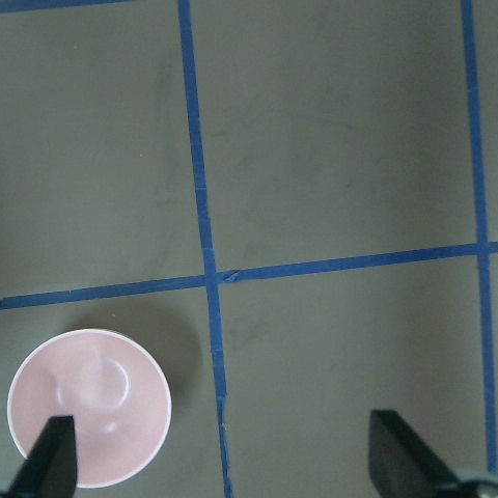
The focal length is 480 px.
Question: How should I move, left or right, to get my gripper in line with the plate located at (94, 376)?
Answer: left

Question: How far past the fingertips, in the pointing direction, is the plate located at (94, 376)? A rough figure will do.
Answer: approximately 24 cm

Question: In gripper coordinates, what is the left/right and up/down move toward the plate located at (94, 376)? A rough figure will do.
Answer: 9 cm to the left, 7 cm down

